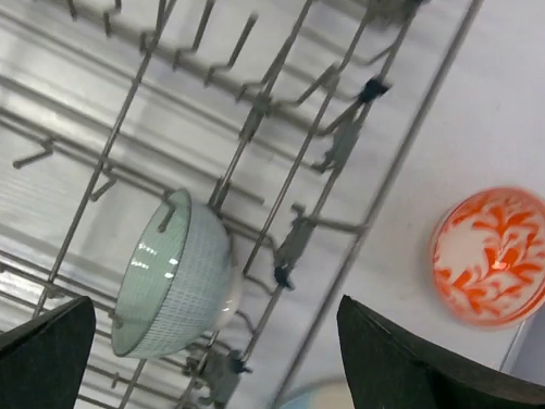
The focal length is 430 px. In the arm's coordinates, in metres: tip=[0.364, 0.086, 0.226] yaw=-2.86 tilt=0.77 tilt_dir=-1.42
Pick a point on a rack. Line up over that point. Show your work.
Rack: at (260, 94)
Spot straight below the gripper: (201, 270)
Offset right in the picture ≈ 0.050 m
Offset up in the picture ≈ 0.119 m
Picture right, in the arm's axes = (cos(yaw), sin(yaw)) = (cos(-2.86), sin(-2.86)) = (-0.961, -0.278)
Picture up, in the arm's axes = (-sin(yaw), cos(yaw)) = (0.278, -0.961)
Move = offset right * picture right + offset up * picture up = 0.050 * (-0.961, -0.278) + 0.119 * (0.278, -0.961) = (-0.015, -0.128) m
Goal = tip + move = (0.364, 0.086) + (-0.015, -0.128) = (0.349, -0.042) m
Distance to move = sqrt((-0.015)^2 + (-0.128)^2) = 0.129 m
Lined up before the move (within 0.02 m)? 0.129 >= 0.02, so no
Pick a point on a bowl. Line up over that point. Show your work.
Bowl: at (497, 246)
Spot straight below the gripper: (201, 270)
Offset right in the picture ≈ 0.269 m
Offset up in the picture ≈ -0.002 m
Picture right, in the arm's axes = (cos(yaw), sin(yaw)) = (cos(-2.86), sin(-2.86)) = (-0.961, -0.278)
Picture up, in the arm's axes = (-sin(yaw), cos(yaw)) = (0.278, -0.961)
Move = offset right * picture right + offset up * picture up = 0.269 * (-0.961, -0.278) + (-0.002) * (0.278, -0.961) = (-0.259, -0.073) m
Goal = tip + move = (0.364, 0.086) + (-0.259, -0.073) = (0.105, 0.013) m
Distance to move = sqrt((-0.259)^2 + (-0.073)^2) = 0.269 m
Lined up before the move (within 0.02 m)? 0.269 >= 0.02, so no
